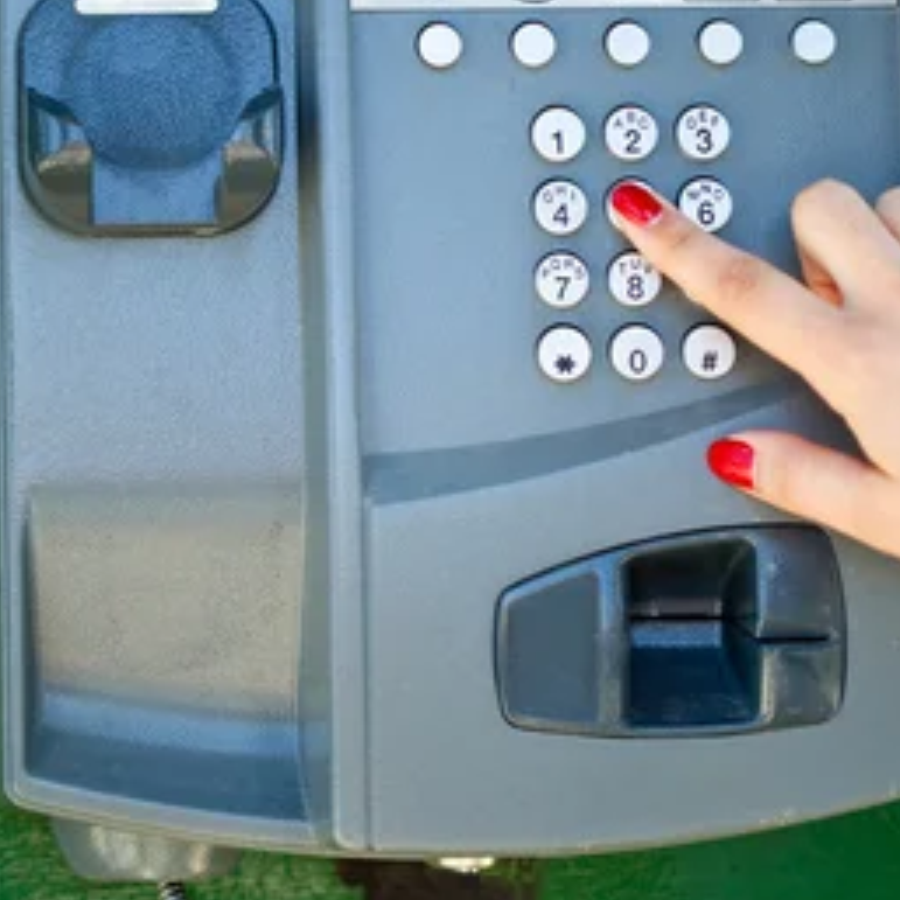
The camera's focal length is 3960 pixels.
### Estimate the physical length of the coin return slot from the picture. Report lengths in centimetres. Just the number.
9.0

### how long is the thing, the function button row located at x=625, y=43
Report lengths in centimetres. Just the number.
11.0

